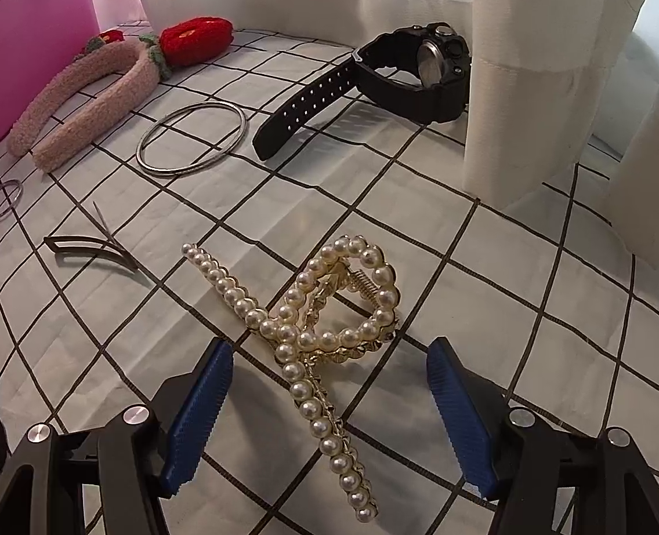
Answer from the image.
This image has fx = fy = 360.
distance camera to the black watch at x=413, y=66: 20 cm
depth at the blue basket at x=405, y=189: can't see any blue basket
